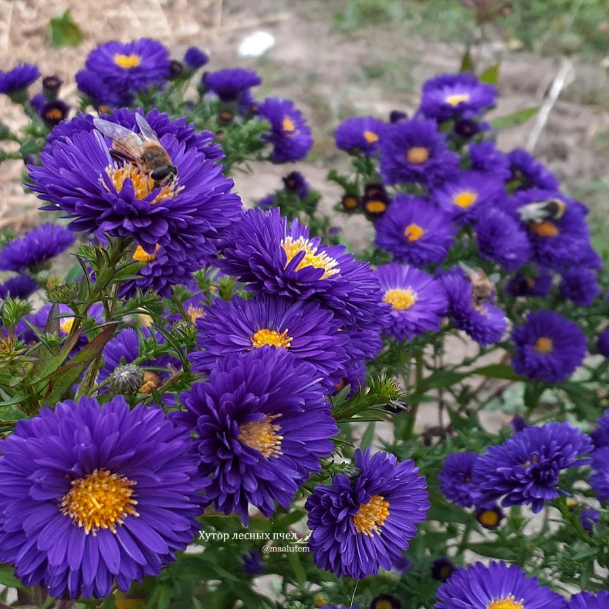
As far as I can tell, the green leaf at (77, 365) is 21.6 cm from the camera.
The purple aster flower at (137, 194) sits 20.5 cm from the camera.
Going straight from the purple aster flower at (137, 194) to the green leaf at (77, 365) covers 3.9 cm.
Of the white object on ground at (256, 44) and the yellow flower center at (99, 501), the one sitting further away is the white object on ground.
In the real scene, the yellow flower center at (99, 501) and the white object on ground at (256, 44) are separated by 65.2 cm, point to point.
The segment joining the spot at (208, 198) and the spot at (99, 70) has a length of 18.1 cm.
Behind the spot at (208, 198), at a greater camera distance, sits the spot at (99, 70), by 16.2 cm.
The depth of the spot at (237, 503) is 19.4 cm.
